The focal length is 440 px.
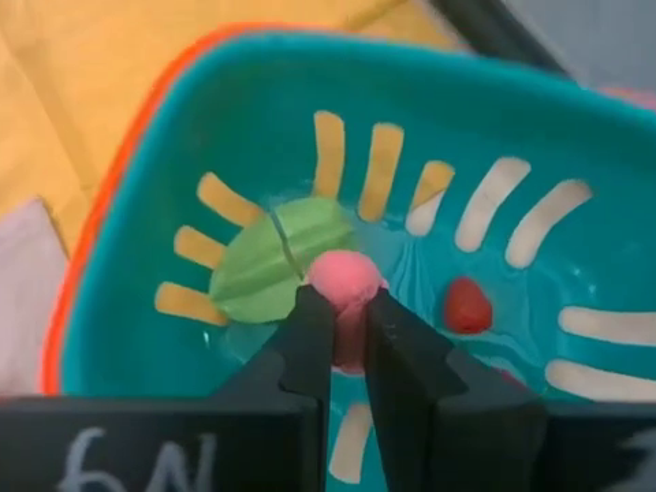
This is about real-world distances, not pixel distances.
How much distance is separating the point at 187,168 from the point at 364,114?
0.077 meters

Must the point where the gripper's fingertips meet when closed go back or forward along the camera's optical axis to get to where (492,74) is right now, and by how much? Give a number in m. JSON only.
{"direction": "forward", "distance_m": 0.039}

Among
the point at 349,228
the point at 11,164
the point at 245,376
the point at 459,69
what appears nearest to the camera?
the point at 245,376

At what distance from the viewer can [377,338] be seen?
0.085 meters

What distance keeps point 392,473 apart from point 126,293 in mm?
125

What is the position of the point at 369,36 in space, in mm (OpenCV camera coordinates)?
(24, -124, 265)

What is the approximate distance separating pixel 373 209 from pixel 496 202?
0.061m

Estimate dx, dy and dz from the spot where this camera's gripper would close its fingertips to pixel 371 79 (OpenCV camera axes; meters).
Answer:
(0.012, -0.080, 0.055)

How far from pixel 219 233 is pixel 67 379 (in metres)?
0.099

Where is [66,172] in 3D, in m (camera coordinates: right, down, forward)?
(-0.157, -0.044, 0.258)

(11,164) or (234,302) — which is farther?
(11,164)

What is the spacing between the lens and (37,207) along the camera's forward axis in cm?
25.4

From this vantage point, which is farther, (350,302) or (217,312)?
(217,312)

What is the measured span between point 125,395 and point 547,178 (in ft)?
0.622

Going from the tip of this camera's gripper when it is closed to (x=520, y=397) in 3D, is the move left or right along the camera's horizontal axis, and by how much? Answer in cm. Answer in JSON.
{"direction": "right", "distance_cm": 2.1}

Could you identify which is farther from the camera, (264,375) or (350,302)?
(350,302)

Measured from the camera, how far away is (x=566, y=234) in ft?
0.716

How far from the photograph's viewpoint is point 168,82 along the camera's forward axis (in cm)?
16.7

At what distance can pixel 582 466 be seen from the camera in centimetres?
3.8

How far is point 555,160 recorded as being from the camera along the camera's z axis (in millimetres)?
180

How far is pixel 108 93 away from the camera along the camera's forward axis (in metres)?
0.267

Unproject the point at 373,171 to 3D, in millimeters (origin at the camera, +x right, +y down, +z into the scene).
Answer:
(23, -38, 227)

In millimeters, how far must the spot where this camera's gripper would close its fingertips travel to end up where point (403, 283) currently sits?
130

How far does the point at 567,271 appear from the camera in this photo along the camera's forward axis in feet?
0.742

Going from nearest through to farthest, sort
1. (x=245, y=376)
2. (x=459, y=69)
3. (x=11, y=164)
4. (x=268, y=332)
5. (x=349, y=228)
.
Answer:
(x=245, y=376), (x=459, y=69), (x=349, y=228), (x=268, y=332), (x=11, y=164)

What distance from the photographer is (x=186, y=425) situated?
0.035 m

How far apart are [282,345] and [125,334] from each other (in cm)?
11.8
